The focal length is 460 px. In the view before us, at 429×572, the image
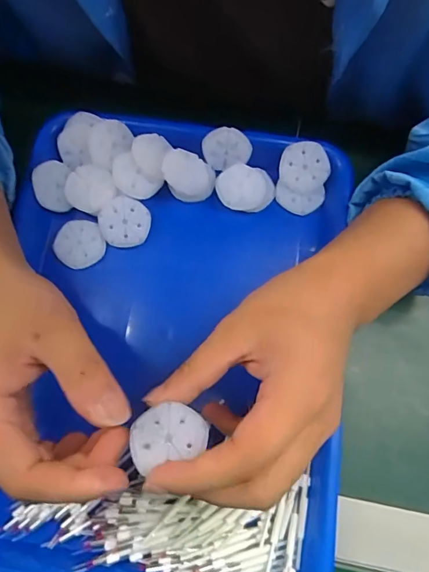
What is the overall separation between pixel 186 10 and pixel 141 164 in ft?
0.353

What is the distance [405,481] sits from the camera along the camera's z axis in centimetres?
32.2

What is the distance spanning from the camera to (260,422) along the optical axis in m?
0.211

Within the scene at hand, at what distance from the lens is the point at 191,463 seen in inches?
8.31

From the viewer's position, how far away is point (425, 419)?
0.332 m

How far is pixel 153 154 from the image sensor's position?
1.147 ft

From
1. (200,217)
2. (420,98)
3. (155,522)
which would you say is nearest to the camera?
(155,522)

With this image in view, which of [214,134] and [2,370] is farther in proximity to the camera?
[214,134]

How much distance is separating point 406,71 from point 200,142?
0.496 feet

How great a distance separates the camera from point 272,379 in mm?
219

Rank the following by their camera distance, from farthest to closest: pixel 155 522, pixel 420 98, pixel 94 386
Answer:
pixel 420 98, pixel 155 522, pixel 94 386

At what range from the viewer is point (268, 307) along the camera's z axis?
0.251 m

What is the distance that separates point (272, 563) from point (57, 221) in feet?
0.930

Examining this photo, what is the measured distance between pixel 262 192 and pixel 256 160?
0.028 m

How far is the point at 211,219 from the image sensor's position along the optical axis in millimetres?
381

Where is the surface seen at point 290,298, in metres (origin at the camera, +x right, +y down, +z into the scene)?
(0.042, 0.007, 0.251)

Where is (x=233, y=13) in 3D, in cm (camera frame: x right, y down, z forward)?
(1.3, -18.4, 30.6)

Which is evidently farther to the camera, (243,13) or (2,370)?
(243,13)

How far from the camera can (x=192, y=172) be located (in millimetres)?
353

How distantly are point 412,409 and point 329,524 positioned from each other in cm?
10.8

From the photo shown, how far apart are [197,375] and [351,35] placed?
21.2cm

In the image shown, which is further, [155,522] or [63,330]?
[155,522]

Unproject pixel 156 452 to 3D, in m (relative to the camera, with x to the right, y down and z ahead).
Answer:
(-0.029, 0.083, 0.227)
